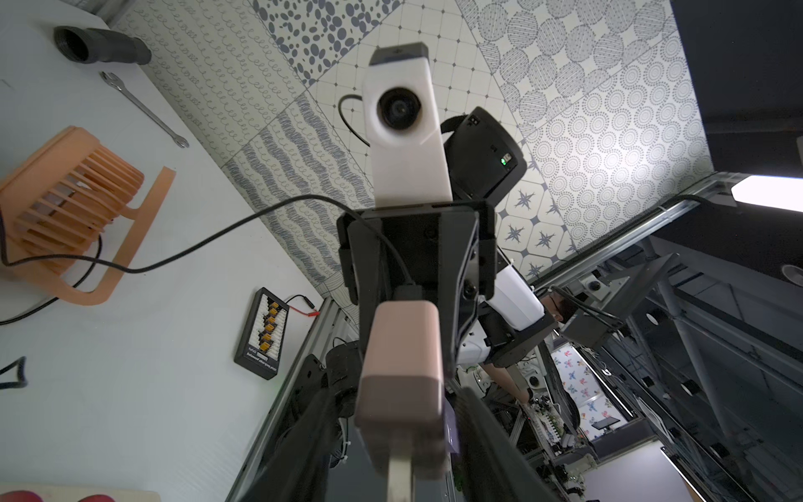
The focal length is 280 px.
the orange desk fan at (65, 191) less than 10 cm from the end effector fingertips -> Nope.
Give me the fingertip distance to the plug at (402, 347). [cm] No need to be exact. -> 2
